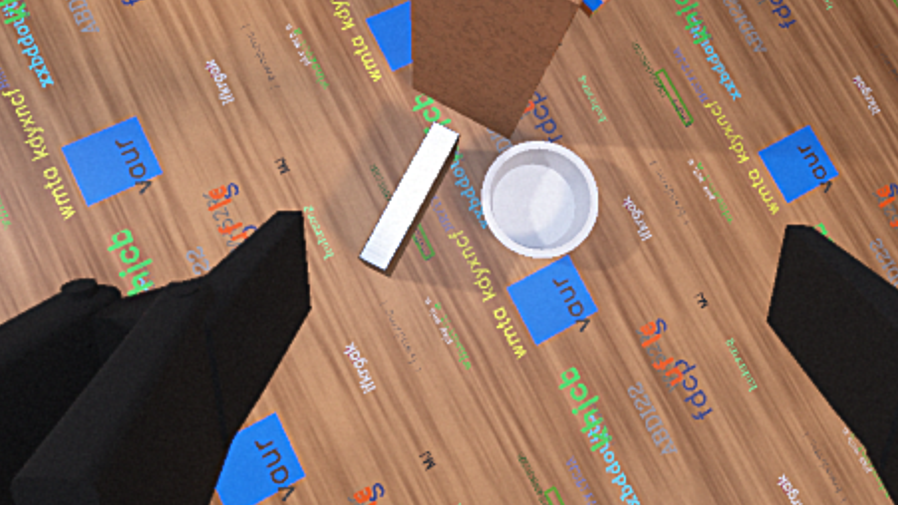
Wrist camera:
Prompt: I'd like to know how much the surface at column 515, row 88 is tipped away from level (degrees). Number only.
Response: 90

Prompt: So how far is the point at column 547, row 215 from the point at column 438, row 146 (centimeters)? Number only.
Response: 7.7

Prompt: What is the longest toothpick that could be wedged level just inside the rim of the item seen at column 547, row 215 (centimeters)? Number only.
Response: 5.3

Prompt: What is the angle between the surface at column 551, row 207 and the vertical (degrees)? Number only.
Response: 90

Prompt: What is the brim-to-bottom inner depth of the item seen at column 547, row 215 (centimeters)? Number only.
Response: 1.9

